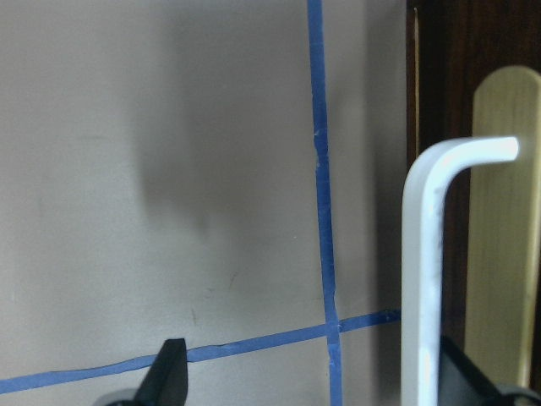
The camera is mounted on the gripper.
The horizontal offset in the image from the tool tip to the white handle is 4.9 cm right.
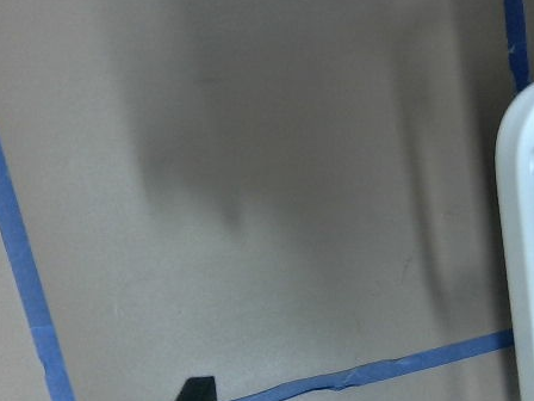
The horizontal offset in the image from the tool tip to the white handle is 3.9 cm right.
